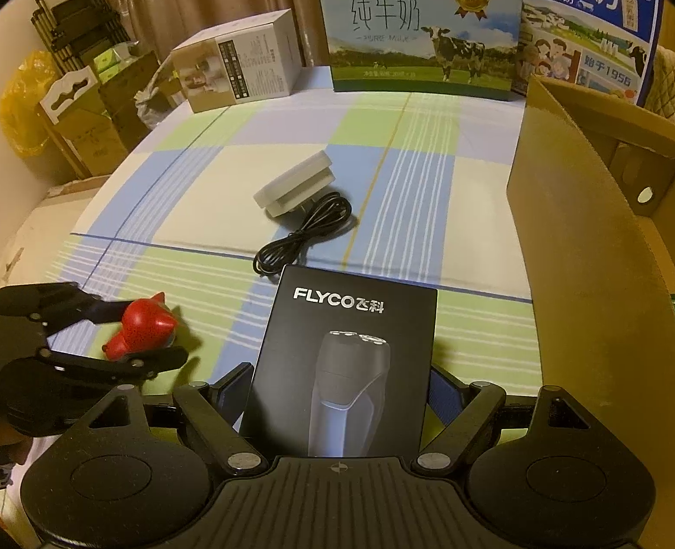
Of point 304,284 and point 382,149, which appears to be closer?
point 304,284

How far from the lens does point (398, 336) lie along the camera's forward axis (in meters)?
0.128

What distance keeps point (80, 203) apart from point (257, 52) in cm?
101.1

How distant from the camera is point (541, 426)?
0.061 meters

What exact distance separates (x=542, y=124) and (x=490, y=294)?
13.2 centimetres

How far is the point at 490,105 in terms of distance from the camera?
1.268 ft

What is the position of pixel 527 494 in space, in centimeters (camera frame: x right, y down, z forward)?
(3.4, 3.9, 4.1)

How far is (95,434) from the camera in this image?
2.05 inches

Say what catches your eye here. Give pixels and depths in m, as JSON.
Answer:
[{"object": "white-and-tan product box", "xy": [239, 68], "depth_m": 0.412}, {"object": "black FLYCO shaver box", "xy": [348, 362], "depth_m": 0.122}]

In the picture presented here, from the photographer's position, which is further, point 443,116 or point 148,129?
point 148,129

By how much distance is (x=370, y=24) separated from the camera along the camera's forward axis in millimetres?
341

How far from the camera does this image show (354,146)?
1.145 feet

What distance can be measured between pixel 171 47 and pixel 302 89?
1.370 metres

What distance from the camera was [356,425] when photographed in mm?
111

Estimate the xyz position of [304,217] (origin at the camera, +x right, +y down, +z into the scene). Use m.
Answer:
(-0.029, -0.051, 0.287)

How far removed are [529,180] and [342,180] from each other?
17.8cm

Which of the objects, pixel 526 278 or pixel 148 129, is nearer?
pixel 526 278

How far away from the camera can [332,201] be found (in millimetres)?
265
